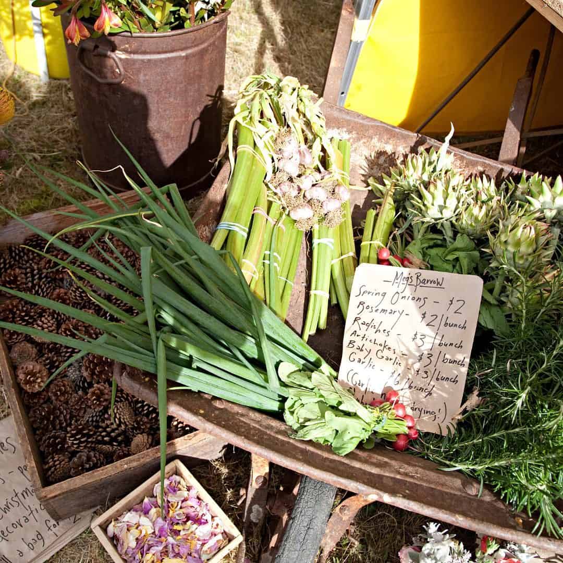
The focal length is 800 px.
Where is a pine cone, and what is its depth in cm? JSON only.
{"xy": [78, 330], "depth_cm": 137.6}
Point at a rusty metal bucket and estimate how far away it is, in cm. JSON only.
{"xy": [151, 101], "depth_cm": 149.7}
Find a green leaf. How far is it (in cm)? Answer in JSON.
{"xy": [161, 408], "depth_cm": 95.4}
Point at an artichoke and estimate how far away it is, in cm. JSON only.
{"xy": [479, 208], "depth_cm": 122.6}
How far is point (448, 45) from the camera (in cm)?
179.2
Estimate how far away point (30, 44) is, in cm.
196.4
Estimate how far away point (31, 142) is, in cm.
185.4
